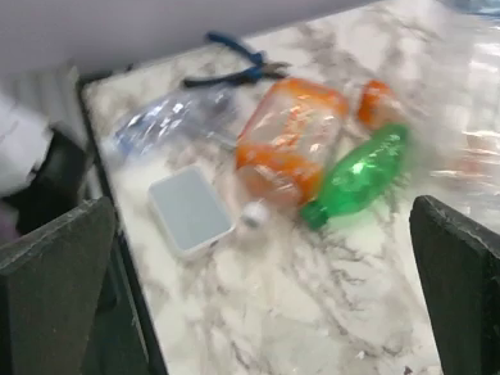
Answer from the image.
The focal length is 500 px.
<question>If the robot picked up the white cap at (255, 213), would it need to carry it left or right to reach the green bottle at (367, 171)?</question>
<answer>right</answer>
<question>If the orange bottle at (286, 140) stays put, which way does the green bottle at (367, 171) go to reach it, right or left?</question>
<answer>left</answer>
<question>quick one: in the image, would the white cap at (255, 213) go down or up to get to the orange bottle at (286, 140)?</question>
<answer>up</answer>
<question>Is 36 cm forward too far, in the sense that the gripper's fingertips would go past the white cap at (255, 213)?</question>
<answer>yes</answer>
